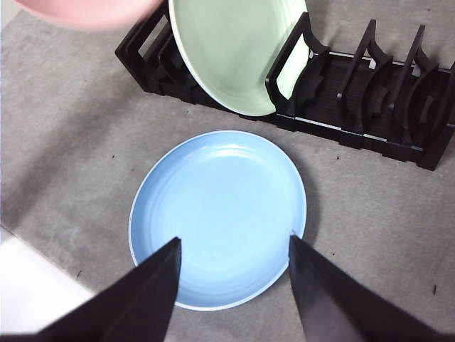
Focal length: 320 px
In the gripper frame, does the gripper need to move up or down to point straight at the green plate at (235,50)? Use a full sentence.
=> In the tool frame, pointing straight at the green plate at (235,50) requires the gripper to move up.
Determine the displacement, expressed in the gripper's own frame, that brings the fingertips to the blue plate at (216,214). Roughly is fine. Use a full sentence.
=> In the end effector's own frame, reaching the blue plate at (216,214) takes a move of 19 millimeters left, 106 millimeters down and 216 millimeters forward.
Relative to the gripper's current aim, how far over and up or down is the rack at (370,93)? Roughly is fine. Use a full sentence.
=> Getting the TCP in line with the rack takes 153 millimeters right and 21 millimeters up.
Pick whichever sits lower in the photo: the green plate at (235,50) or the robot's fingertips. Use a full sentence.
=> In the photo, the robot's fingertips appear lower than the green plate at (235,50).
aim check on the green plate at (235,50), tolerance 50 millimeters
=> No
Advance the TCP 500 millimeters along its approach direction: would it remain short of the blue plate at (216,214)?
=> No
